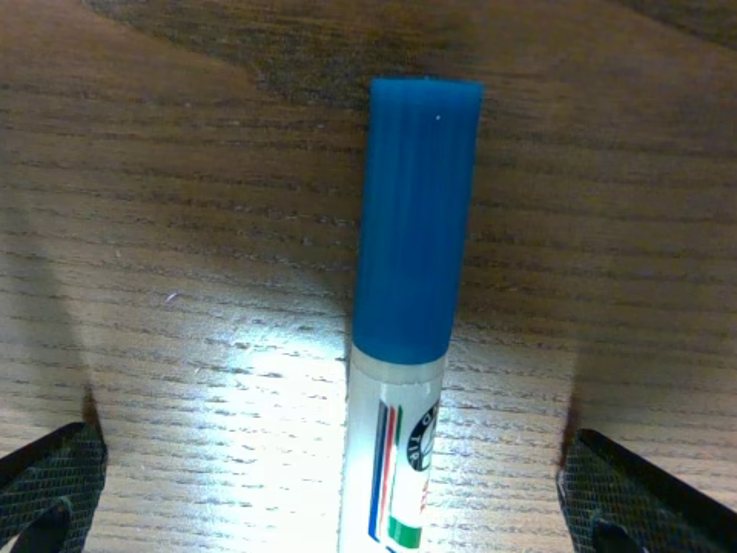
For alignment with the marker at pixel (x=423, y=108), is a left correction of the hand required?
no
